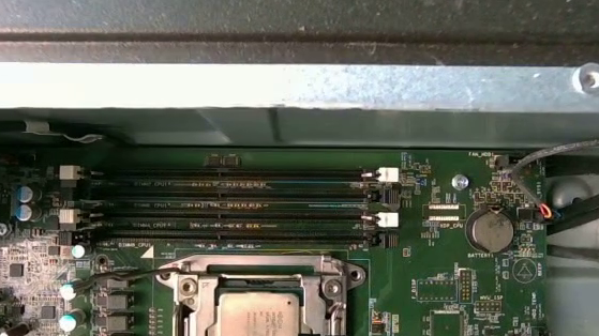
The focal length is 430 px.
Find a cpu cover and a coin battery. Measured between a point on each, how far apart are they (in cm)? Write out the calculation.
Cpu cover: pixel (257, 269), depth ~ 20.8 cm
Coin battery: pixel (490, 228), depth ~ 20.4 cm
Difference across the image ~ 11.5 cm
Depth difference = 20.8 - 20.4 = 0.4 cm
Straight-line distance = sqrt(difference across the image**2 + depth difference**2) = sqrt(11.5**2 + 0.4**2) = 11.5 cm
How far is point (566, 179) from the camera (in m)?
0.228
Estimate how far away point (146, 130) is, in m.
0.191
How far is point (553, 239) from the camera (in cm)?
22.5
